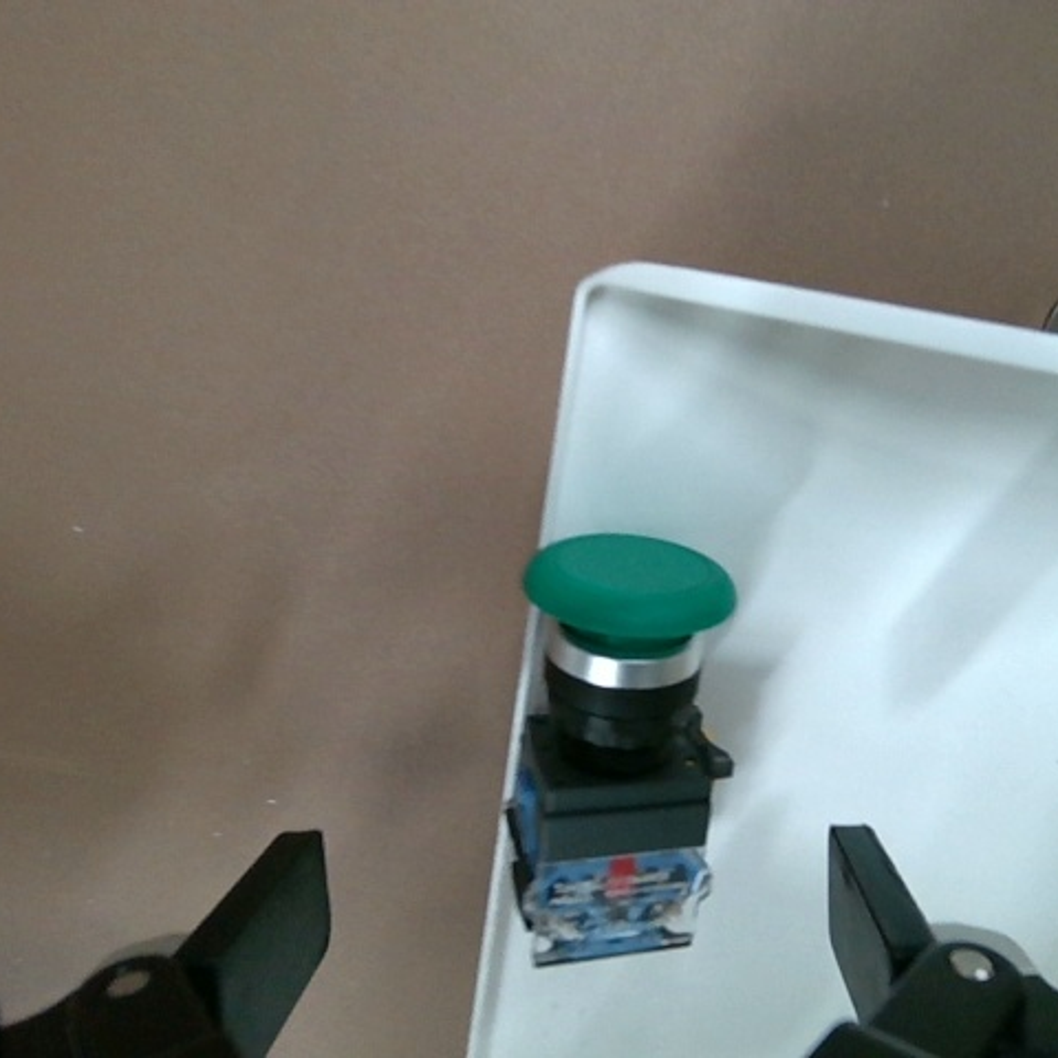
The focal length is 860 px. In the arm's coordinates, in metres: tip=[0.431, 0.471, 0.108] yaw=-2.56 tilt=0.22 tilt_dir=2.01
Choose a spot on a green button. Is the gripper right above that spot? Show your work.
Green button: at (622, 741)
Where the gripper would land: (587, 757)
Gap right in the picture ≈ 0.008 m
Gap up in the picture ≈ 0.004 m
Picture right, in the arm's axes = (cos(yaw), sin(yaw)) = (cos(-2.56), sin(-2.56)) = (-0.836, -0.549)
Picture up, in the arm's axes = (-sin(yaw), cos(yaw)) = (0.549, -0.836)
Move = gap right × picture right + gap up × picture up = 0.008 × (-0.836, -0.549) + 0.004 × (0.549, -0.836) = (-0.004, -0.008) m
New position = tip + move = (0.431, 0.471) + (-0.004, -0.008) = (0.427, 0.463) m
Length of the move = √((-0.004)² + (-0.008)²) = 0.009 m
Lined up (within 0.02 m)? 0.009 < 0.02, so yes
